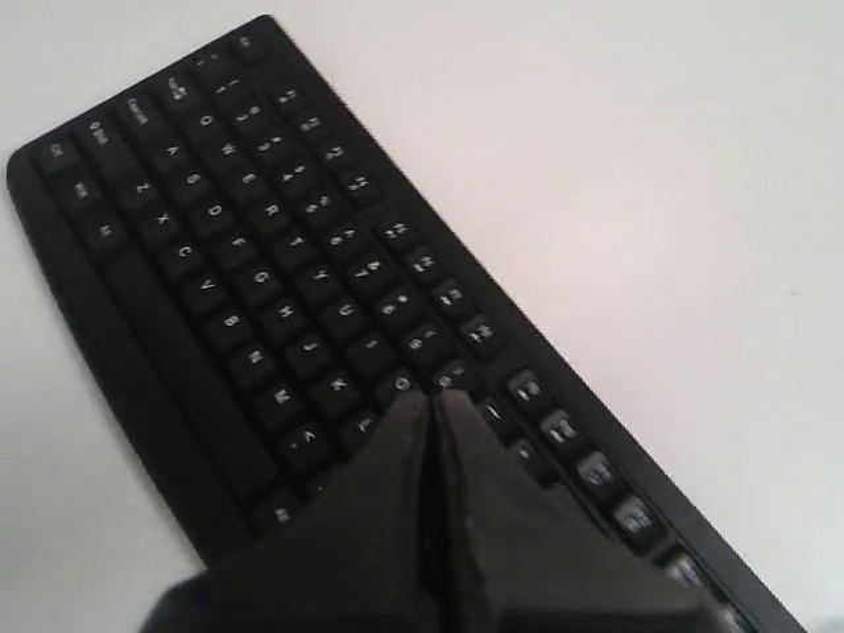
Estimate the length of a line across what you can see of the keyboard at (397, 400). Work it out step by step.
Physical span ≈ 14.4 cm
Edges: (210, 563), (511, 302)
Span in pixels = √((511 − 210)² + (563 − 302)²) = 398 px
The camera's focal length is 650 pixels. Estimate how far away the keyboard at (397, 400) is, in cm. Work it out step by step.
Distance = focal length × physical span / span in pixels = 650 × 14.4 / 398 = 23.5 cm
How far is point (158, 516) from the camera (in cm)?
24.1
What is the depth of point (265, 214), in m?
0.27
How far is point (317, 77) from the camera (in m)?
0.30
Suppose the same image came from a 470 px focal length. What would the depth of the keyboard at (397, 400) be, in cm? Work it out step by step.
Distance = focal length × physical span / span in pixels = 470 × 14.4 / 398 = 17.0 cm
